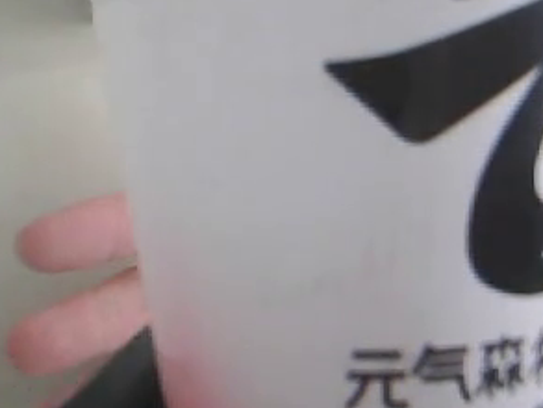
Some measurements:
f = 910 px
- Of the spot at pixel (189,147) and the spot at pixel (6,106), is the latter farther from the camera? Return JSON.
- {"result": true}
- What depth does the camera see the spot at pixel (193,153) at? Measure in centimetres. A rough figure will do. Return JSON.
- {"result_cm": 9}
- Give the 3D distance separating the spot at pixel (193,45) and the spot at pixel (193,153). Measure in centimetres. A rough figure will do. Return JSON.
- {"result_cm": 1}
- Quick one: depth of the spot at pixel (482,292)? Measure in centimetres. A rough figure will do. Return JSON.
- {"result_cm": 9}
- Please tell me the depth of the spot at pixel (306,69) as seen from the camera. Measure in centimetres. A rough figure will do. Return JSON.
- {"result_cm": 8}
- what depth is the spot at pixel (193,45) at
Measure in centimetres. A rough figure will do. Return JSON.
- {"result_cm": 9}
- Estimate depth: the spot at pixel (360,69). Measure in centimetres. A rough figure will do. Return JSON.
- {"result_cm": 8}
